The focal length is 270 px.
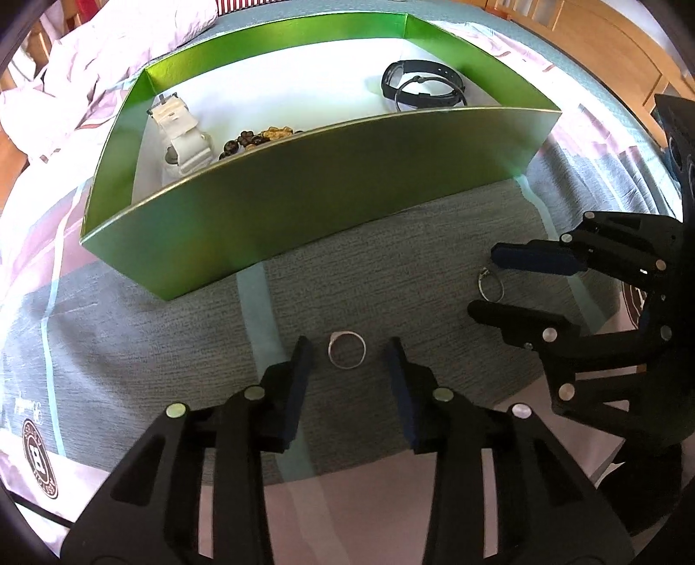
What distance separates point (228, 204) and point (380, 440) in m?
0.121

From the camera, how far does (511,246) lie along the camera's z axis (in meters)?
0.128

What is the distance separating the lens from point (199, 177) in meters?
0.073

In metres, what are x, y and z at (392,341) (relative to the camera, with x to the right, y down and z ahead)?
(0.021, 0.029, 0.117)

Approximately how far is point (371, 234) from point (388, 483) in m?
0.132

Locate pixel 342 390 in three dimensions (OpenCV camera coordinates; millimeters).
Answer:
(-2, 53, 117)

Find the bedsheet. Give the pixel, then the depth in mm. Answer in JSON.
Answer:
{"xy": [130, 326], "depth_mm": 119}

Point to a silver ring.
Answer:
(346, 354)

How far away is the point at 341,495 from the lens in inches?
3.77

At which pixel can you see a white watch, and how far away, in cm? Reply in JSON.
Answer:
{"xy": [183, 131], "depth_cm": 11.0}

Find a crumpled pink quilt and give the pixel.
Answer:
(87, 57)

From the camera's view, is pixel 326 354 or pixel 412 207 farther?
pixel 412 207

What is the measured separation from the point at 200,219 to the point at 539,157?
0.275 metres

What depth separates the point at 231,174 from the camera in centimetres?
7.8

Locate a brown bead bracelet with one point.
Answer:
(256, 137)

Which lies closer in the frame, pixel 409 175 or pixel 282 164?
pixel 282 164

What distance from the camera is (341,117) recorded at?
188mm

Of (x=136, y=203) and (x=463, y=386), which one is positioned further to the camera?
(x=463, y=386)

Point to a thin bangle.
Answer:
(421, 85)

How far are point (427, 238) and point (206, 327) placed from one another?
0.430 ft

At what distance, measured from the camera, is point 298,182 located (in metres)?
0.097

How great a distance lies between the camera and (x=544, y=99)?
0.118 meters

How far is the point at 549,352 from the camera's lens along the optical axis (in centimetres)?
8.2
